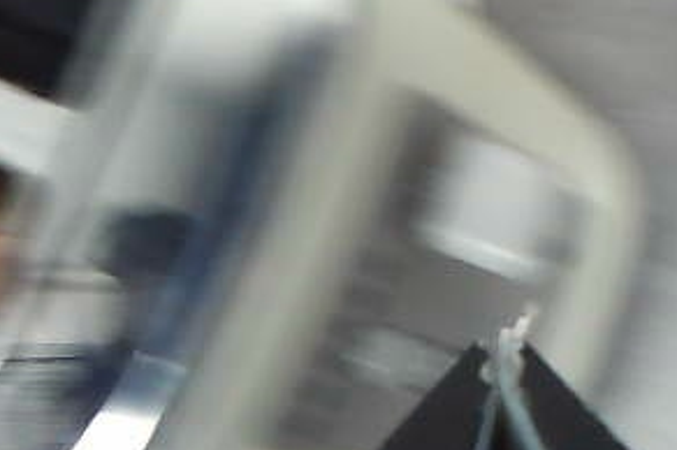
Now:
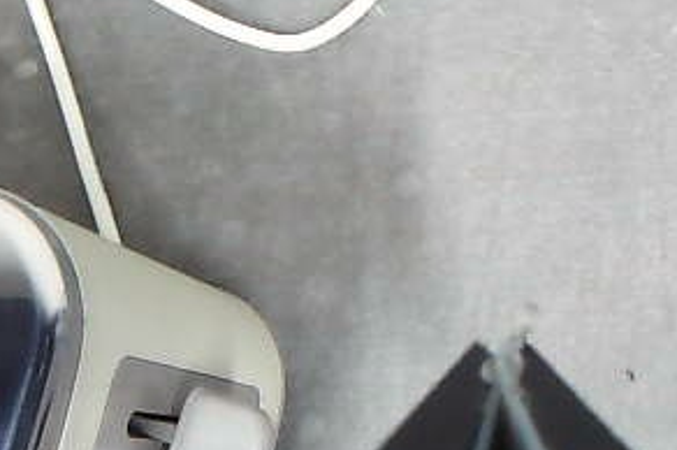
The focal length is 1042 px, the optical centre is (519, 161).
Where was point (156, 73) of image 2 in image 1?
out of view
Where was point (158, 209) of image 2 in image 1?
[521, 23]
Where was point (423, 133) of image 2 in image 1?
out of view
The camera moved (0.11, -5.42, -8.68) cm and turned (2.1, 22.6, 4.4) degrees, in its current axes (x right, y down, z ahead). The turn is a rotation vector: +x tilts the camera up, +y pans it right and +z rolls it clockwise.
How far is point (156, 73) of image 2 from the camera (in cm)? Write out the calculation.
Same point in image 1: out of view, so can't triangulate
Estimated depth ≈ 47.9 cm
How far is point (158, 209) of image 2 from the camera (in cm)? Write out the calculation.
Same point in image 1: (521, 23)
Lens distortion: small
With the camera's turn undone = (521, 23) rotated by (-2.1, -22.6, -4.4) degrees = (78, 69)
Shift in y = 69 - 209 = -140 px
Pixels from centre = 69 - 161 = -92 px
Depth = (focal length · move down - pixels from centre · move ahead) / shift = (1042 · (-5.42) - (-92) · (-8.68)) / (-140) = (-5647.64 - 798.56) / (-140) = -6446.2 / (-140) = 46.0 cm
